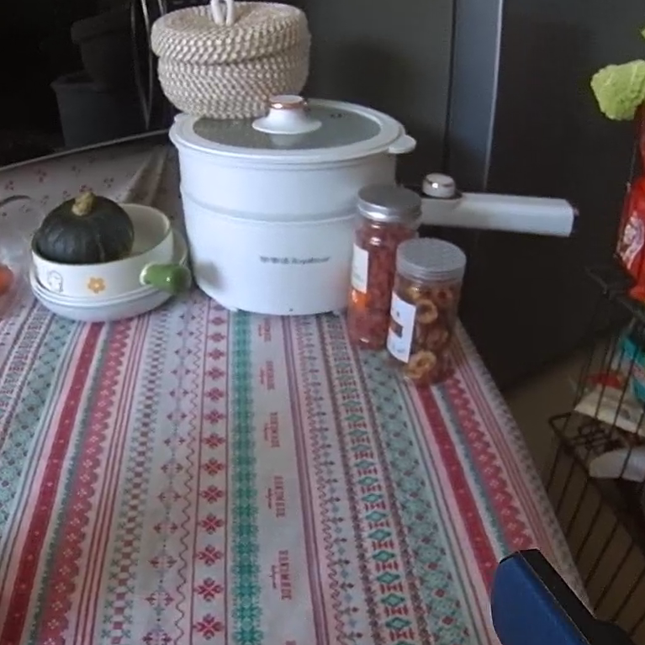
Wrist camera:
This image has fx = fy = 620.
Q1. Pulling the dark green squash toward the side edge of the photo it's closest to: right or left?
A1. left

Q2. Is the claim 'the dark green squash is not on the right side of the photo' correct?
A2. yes

